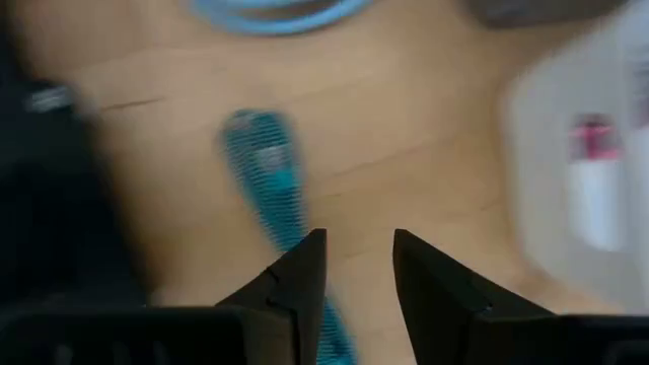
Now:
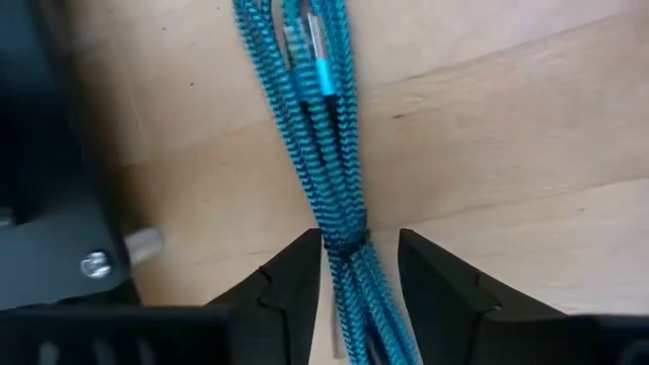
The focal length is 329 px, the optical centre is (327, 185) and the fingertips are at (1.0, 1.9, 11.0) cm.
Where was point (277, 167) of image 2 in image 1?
[248, 238]
